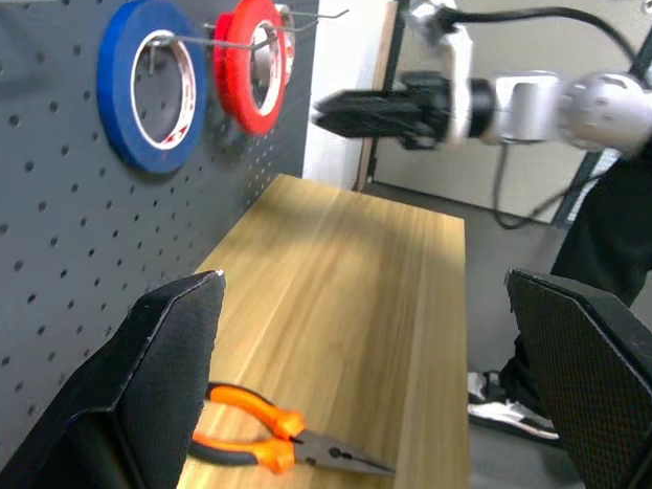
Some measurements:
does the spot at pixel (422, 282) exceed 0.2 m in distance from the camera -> yes
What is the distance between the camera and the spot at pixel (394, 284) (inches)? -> 17.8 in
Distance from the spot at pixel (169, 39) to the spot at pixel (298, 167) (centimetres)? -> 47.9 cm
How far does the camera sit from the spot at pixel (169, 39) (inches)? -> 10.7 in
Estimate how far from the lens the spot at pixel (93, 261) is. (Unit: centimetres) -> 28.4 cm
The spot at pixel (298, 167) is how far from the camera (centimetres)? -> 74.7 cm
